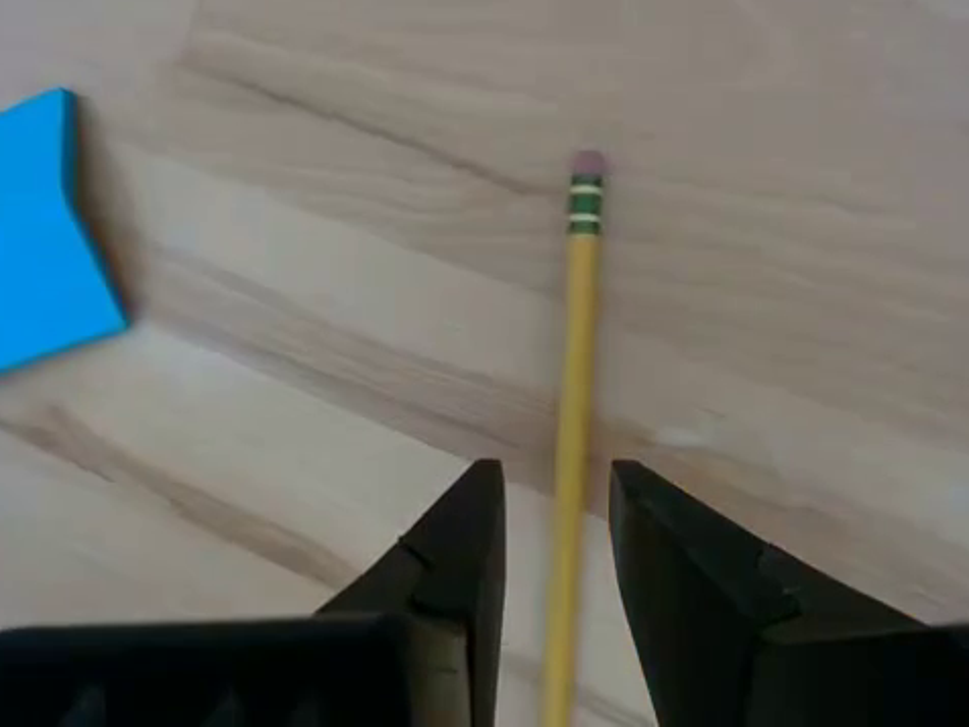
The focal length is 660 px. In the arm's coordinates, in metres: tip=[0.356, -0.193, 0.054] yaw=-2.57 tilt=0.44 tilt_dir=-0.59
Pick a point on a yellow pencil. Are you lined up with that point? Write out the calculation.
Yellow pencil: pixel (577, 343)
Going straight down, the gripper lands at: (578, 457)
Gap right in the picture: about 0.000 m
Gap up in the picture: about 0.026 m
Picture right, in the arm's axes = (cos(yaw), sin(yaw)) = (cos(-2.57), sin(-2.57)) = (-0.841, -0.541)
Picture up, in the arm's axes = (-sin(yaw), cos(yaw)) = (0.541, -0.841)
Move = gap right * picture right + gap up * picture up = 0.000 * (-0.841, -0.541) + 0.026 * (0.541, -0.841) = (0.014, -0.022) m
Goal = tip + move = (0.356, -0.193) + (0.014, -0.022) = (0.370, -0.215) m
Length of the move = sqrt(0.014^2 + (-0.022)^2) = 0.026 m
Lined up (within 0.02 m)? 0.026 >= 0.02, so no
